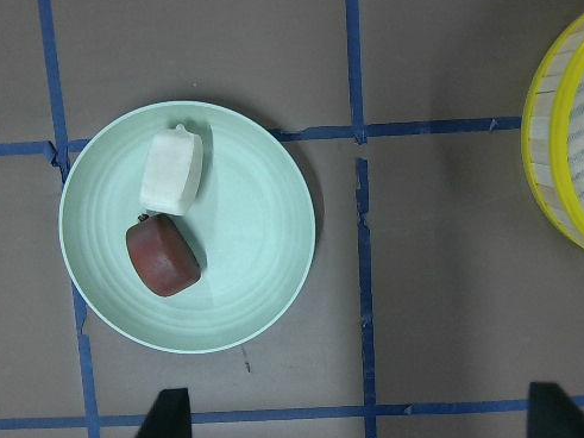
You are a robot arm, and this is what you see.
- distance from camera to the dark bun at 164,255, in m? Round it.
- Roughly 0.42 metres.
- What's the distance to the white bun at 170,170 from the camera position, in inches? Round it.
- That's 16 inches.
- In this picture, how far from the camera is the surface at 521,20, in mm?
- 422 millimetres from the camera.
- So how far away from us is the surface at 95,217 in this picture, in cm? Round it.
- The camera is 46 centimetres from the surface at 95,217.
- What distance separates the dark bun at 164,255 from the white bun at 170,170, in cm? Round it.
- It comes to 6 centimetres.
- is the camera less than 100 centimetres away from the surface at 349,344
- Yes
